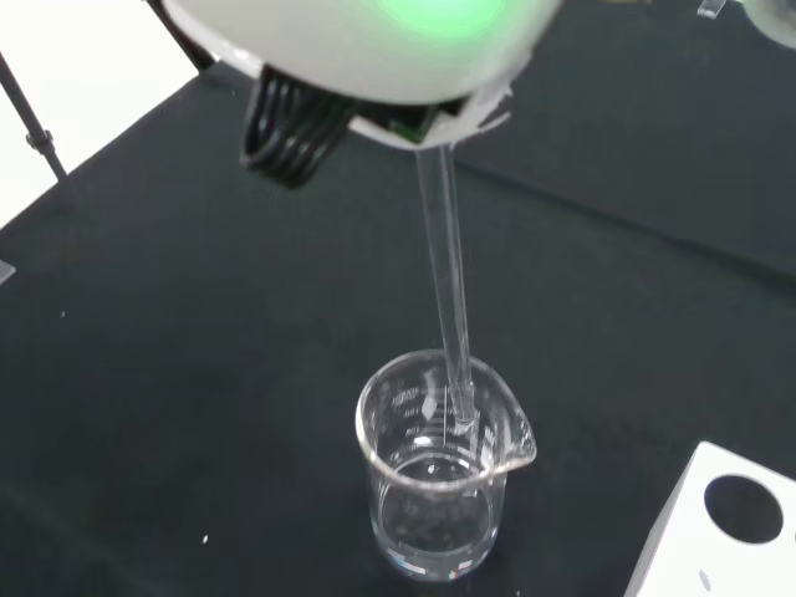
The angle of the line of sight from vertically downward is 41 deg.
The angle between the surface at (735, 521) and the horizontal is 5 deg.
